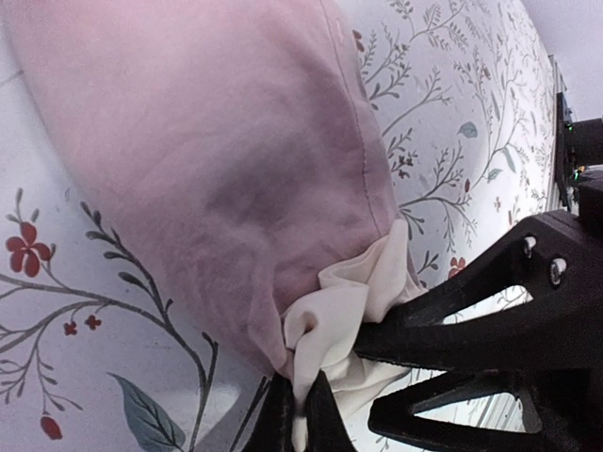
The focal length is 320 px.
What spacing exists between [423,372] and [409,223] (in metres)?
0.075

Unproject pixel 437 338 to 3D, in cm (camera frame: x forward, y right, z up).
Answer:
(7.4, 3.6, -3.0)

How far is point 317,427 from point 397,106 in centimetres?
12.5

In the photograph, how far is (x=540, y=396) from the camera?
0.076m

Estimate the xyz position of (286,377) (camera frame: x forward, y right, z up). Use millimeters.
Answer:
(86, -3, -45)

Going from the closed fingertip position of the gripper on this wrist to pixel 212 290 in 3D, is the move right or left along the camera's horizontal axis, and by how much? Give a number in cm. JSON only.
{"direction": "left", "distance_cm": 2.3}

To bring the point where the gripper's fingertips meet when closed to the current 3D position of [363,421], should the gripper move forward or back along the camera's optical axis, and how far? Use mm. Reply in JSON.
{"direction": "forward", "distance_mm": 22}

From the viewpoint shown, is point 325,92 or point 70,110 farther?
point 325,92

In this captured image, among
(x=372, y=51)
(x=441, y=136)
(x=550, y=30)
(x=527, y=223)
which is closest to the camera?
(x=527, y=223)

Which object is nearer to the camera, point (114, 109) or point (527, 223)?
point (114, 109)

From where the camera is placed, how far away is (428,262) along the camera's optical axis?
13.9cm

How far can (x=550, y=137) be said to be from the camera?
0.967ft

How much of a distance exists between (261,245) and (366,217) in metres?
0.041

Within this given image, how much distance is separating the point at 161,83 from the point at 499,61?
0.272m

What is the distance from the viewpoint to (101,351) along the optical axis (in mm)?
69

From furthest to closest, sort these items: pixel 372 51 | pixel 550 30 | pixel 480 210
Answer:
pixel 550 30 → pixel 480 210 → pixel 372 51

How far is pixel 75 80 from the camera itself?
0.204ft

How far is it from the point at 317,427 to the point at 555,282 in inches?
2.98

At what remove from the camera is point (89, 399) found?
65mm

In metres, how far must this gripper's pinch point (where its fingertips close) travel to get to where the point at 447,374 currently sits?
0.058

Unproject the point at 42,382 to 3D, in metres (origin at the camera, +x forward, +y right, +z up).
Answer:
(0.059, -0.068, -0.043)

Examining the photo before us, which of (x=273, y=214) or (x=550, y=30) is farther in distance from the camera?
(x=550, y=30)

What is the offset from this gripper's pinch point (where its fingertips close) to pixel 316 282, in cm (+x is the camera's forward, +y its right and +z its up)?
(0.3, 0.5, 3.3)

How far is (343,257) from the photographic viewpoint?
103 millimetres

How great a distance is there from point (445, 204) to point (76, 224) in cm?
15.1

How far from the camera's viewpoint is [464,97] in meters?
0.168

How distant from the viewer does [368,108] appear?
11.6 cm
